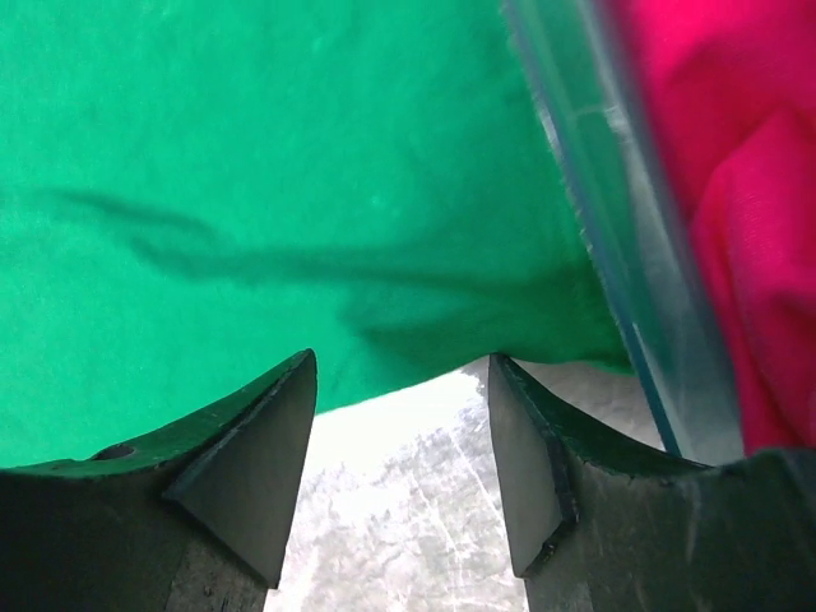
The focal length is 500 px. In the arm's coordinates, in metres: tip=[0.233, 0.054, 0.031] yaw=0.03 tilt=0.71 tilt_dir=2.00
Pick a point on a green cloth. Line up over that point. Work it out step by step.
Green cloth: pixel (245, 184)
Where the gripper would land: (426, 341)
Offset right in the image ≈ -0.066 m
Offset up in the image ≈ 0.052 m
Image right, in the arm's axes = (cos(yaw), sin(yaw)) = (cos(0.03), sin(0.03)) = (1.000, 0.030)
Image up, in the arm's axes = (-sin(yaw), cos(yaw)) = (-0.030, 1.000)
Move = offset right · image right + offset up · image up = -0.066 · (1.000, 0.030) + 0.052 · (-0.030, 1.000) = (-0.068, 0.050) m
Target = tip + move = (0.233, 0.054) + (-0.068, 0.050) = (0.165, 0.104) m
Length of the move = √((-0.068)² + 0.050²) = 0.084 m
Lined up to begin with (within 0.02 m)? 0.084 ≥ 0.02, so no
